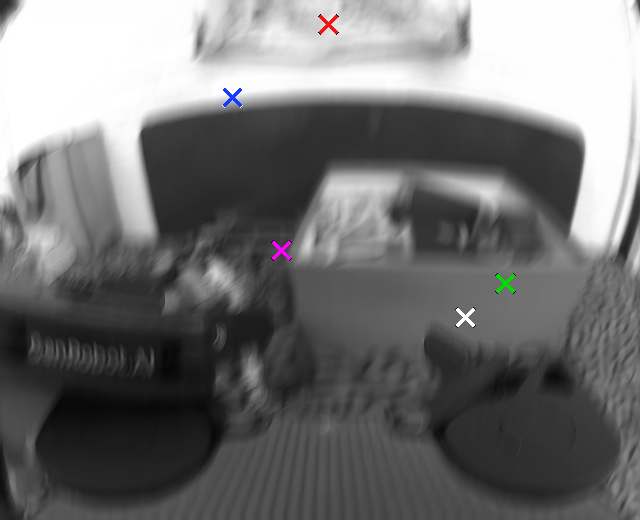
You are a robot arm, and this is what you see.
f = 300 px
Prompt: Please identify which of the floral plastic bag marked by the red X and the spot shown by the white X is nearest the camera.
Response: the spot shown by the white X

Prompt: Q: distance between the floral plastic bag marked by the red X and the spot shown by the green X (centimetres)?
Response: roughly 41.8 cm

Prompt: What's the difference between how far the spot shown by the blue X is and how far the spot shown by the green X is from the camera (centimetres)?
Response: roughly 21.4 cm

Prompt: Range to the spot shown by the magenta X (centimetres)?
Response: roughly 48.6 cm

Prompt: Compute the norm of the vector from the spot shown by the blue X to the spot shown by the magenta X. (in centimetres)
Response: roughly 28.2 cm

